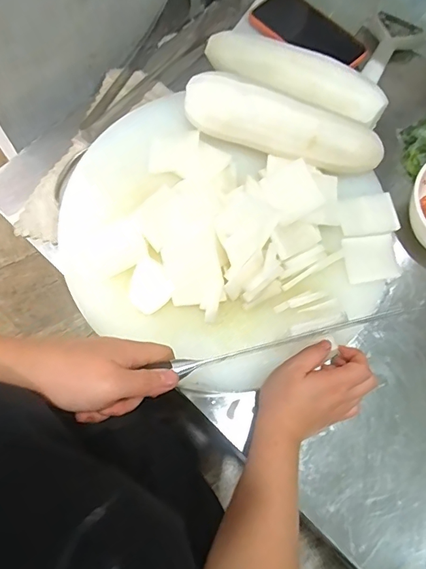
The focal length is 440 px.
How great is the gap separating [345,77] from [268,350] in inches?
14.00

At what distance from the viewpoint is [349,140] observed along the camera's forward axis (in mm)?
490

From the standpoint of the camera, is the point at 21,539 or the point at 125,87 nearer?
the point at 21,539

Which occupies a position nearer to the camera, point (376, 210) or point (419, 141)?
point (376, 210)

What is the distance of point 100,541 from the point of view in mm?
335

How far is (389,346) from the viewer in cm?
48.8

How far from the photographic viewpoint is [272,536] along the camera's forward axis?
0.340 m

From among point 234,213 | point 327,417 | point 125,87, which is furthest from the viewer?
point 125,87

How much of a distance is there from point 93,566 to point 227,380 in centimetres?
19.9

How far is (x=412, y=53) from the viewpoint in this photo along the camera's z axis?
0.645 m

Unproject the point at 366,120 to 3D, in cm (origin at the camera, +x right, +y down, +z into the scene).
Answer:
(18.7, -20.0, 53.9)

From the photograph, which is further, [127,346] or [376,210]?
[376,210]

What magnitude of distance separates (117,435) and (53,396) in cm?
10.8

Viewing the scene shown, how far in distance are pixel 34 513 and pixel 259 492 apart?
0.580ft

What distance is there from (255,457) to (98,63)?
548 millimetres

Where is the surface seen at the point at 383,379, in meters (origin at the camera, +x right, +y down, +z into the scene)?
(0.185, 0.103, 0.481)

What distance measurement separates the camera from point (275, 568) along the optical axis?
0.324 meters

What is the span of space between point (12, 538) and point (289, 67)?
575 mm

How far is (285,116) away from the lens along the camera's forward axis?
471 mm

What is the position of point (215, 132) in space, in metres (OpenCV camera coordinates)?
(0.003, -0.172, 0.499)

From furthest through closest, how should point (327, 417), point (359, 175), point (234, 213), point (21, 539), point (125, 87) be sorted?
point (125, 87)
point (359, 175)
point (234, 213)
point (327, 417)
point (21, 539)

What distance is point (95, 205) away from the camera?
0.522 metres

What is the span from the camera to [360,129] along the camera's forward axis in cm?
49.4
